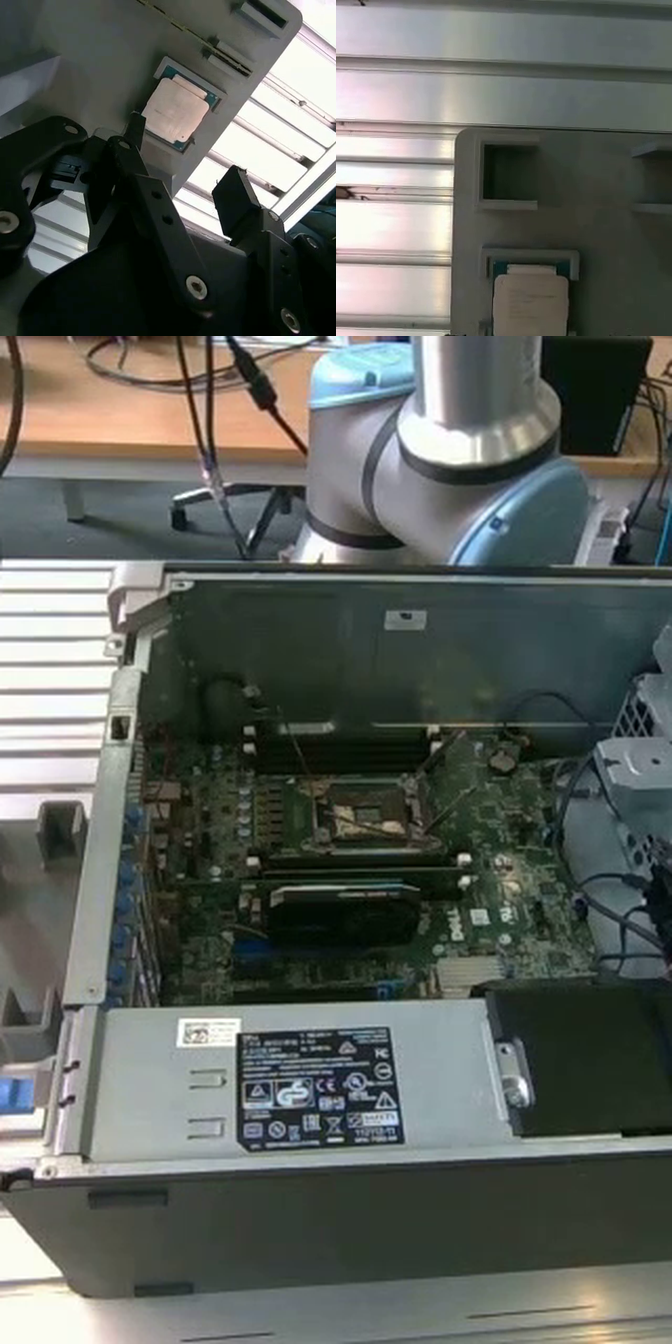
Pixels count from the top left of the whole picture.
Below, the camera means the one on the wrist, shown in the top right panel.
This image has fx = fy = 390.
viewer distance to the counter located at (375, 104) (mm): 247
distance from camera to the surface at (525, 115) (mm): 246
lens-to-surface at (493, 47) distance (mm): 249
